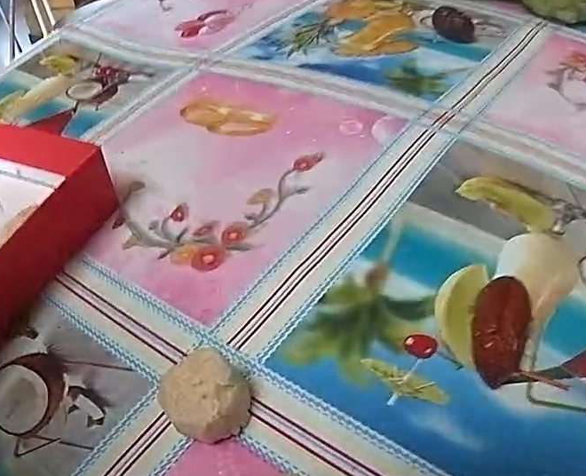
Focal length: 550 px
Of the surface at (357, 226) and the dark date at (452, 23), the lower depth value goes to the surface at (357, 226).
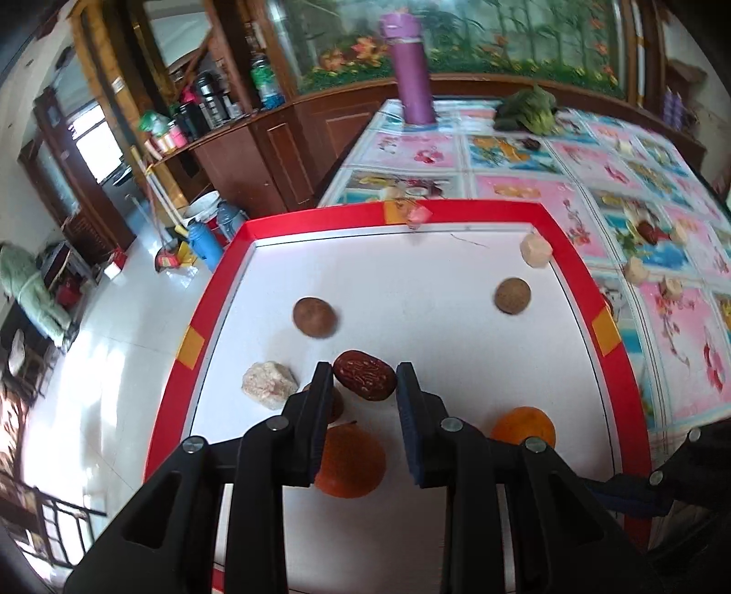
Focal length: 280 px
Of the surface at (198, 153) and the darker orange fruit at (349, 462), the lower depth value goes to the darker orange fruit at (349, 462).
